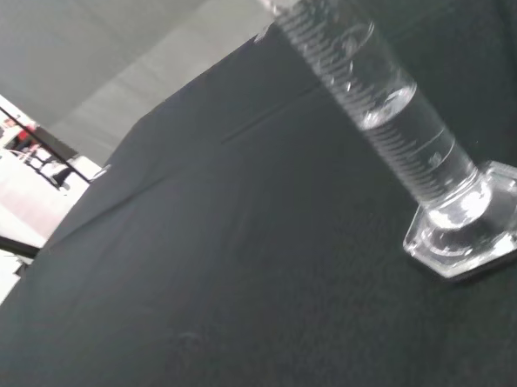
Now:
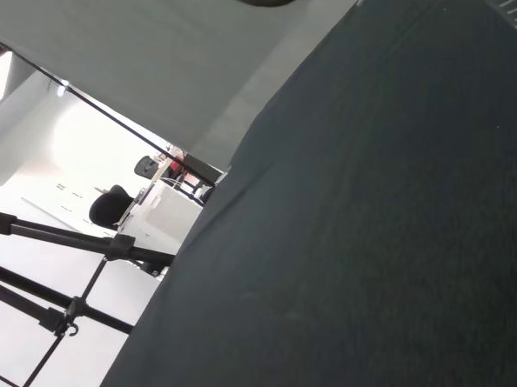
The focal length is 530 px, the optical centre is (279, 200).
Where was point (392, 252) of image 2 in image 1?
[282, 299]
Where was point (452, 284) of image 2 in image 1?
[329, 335]
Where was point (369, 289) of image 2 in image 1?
[261, 327]
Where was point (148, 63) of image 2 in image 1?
[17, 29]
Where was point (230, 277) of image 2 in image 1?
[115, 289]
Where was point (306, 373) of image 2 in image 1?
out of view
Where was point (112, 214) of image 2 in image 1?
out of view
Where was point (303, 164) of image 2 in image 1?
[197, 191]
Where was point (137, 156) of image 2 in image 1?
out of view
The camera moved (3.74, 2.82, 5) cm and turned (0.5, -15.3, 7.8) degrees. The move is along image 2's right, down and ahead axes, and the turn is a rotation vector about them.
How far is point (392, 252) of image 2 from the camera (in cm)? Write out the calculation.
In image 1: (282, 299)
Lens distortion: small
With the camera's turn undone = (282, 299) rotated by (-0.5, 15.3, -7.8) degrees = (442, 297)
Disparity in x = 442 - 392 = 50 px
Pixels from centre = 442 - 279 = 163 px
Depth = (focal length * move right - pixels from centre * move ahead) / disparity = (530 * 3.74 - 163 * 5) / 50 = (1982.2 - 815) / 50 = 1167.2 / 50 = 23.3 cm
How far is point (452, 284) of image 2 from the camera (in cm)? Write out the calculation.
In image 1: (329, 335)
Lens distortion: small
With the camera's turn undone = (329, 335) rotated by (-0.5, 15.3, -7.8) degrees = (499, 331)
Disparity in x = 499 - 452 = 47 px
Pixels from centre = 499 - 279 = 220 px
Depth = (focal length * move right - pixels from centre * move ahead) / disparity = (530 * 3.74 - 220 * 5) / 47 = (1982.2 - 1100) / 47 = 882.2 / 47 = 18.8 cm
